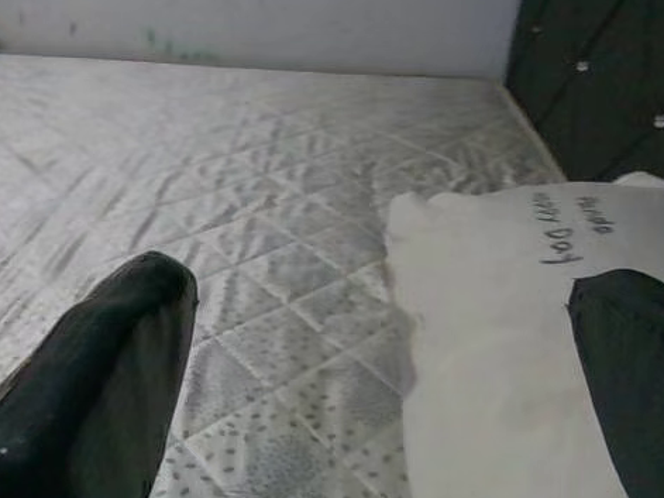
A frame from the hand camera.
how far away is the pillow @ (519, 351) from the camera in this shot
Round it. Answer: about 0.42 metres
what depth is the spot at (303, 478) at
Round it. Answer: about 0.48 metres
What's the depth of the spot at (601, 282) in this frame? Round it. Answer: about 0.10 metres
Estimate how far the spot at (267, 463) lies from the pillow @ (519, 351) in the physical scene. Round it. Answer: about 0.23 metres
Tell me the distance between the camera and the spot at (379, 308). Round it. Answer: about 0.67 metres
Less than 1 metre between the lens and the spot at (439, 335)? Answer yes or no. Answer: yes
